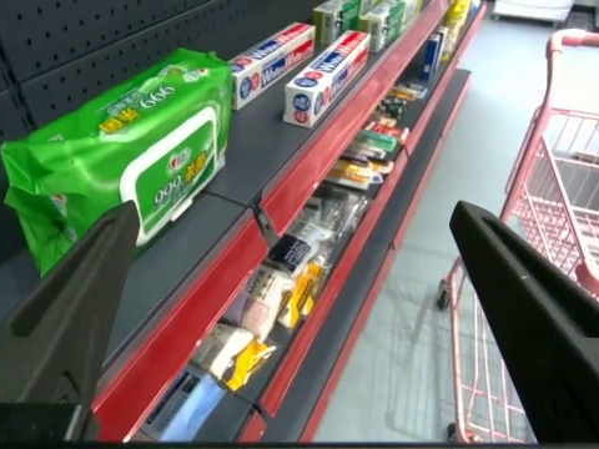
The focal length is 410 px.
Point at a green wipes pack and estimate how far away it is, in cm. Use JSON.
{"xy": [135, 149], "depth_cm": 27.4}
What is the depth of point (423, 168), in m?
1.643
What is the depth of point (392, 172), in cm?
109.3
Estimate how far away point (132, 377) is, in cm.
26.6
